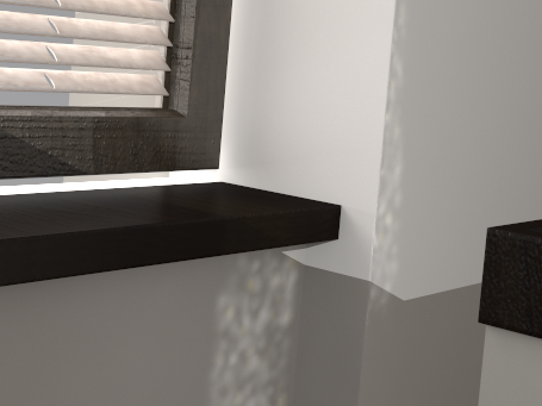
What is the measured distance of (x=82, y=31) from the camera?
1370mm

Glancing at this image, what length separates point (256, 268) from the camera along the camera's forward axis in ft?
4.66

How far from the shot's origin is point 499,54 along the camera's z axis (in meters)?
1.61

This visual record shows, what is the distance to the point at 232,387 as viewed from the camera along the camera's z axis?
142 centimetres

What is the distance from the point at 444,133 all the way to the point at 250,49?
12.2 inches

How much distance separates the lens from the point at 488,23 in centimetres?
157

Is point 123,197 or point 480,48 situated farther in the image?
point 480,48

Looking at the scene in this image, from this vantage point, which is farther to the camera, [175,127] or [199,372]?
[175,127]

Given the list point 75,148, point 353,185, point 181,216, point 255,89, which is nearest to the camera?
point 181,216

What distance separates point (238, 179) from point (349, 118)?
0.22 metres

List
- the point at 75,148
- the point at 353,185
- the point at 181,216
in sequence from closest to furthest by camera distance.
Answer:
1. the point at 181,216
2. the point at 75,148
3. the point at 353,185

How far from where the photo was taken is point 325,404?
1.49 metres

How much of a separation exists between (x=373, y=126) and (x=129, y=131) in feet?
1.07

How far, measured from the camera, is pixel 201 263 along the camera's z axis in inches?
52.6

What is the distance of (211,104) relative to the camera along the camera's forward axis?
5.01 feet

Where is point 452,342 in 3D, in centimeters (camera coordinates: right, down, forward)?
(28, 21, 163)

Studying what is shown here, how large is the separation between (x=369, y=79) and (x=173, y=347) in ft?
1.43

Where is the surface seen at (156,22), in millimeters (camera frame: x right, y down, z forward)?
(-182, -288, 1667)

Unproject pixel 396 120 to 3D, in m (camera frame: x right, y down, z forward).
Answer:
(0.17, -0.11, 1.42)

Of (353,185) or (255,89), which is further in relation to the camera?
(255,89)

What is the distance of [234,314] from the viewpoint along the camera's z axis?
4.59ft

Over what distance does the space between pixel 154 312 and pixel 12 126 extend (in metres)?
0.28

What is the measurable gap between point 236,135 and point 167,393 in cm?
42
